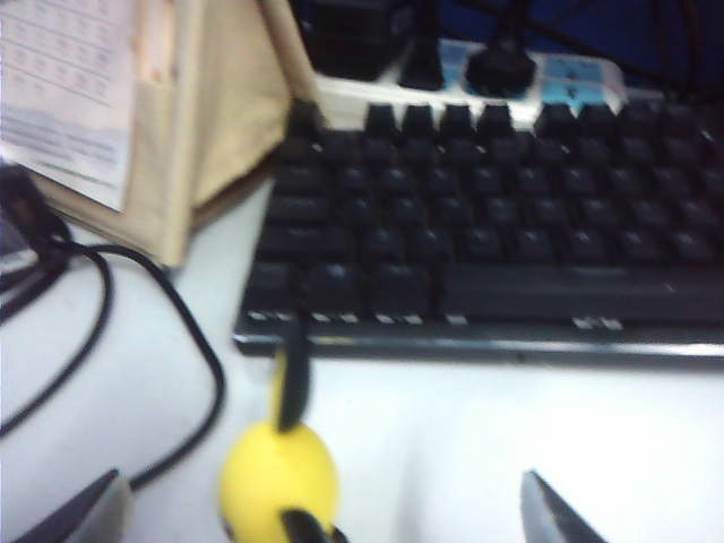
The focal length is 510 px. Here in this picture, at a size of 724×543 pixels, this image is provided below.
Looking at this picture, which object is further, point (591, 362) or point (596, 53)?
point (596, 53)

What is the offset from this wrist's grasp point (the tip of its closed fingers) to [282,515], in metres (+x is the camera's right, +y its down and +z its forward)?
(-0.010, 0.013, 0.014)

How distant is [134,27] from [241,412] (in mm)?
147

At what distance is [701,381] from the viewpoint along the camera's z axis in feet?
0.632

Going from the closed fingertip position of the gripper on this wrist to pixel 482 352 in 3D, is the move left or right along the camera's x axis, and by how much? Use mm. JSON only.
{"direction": "right", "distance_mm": 49}

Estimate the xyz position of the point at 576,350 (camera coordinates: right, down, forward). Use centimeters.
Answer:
(7.2, 2.7, 18.1)

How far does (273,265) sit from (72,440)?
8.8 cm

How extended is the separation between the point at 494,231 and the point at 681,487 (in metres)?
0.104

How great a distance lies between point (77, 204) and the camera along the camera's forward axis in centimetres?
23.2

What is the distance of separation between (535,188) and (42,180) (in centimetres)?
22.0

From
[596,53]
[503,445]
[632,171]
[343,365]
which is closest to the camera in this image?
[503,445]

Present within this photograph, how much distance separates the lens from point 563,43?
0.330m

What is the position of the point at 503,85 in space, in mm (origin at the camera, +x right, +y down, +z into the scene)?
(73, -103, 283)

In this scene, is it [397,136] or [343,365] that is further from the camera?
[397,136]

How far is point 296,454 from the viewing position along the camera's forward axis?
11.9cm

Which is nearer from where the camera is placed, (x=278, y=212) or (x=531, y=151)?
(x=278, y=212)

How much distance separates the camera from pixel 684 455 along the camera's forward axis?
0.564ft

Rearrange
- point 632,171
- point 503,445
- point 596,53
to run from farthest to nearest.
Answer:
point 596,53
point 632,171
point 503,445

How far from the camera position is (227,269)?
0.763 feet

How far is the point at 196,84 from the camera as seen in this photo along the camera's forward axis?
0.632 feet

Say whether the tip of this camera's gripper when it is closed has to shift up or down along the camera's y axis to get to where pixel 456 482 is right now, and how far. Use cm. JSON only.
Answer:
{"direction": "down", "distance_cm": 2.9}

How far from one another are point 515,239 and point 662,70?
23.4cm

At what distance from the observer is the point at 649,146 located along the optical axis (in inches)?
9.01

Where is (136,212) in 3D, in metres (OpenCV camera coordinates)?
(-0.100, -0.026, 0.219)

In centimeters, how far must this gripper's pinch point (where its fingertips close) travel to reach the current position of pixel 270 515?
2.5

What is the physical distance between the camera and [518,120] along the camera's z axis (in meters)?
0.258

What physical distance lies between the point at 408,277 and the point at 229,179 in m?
0.098
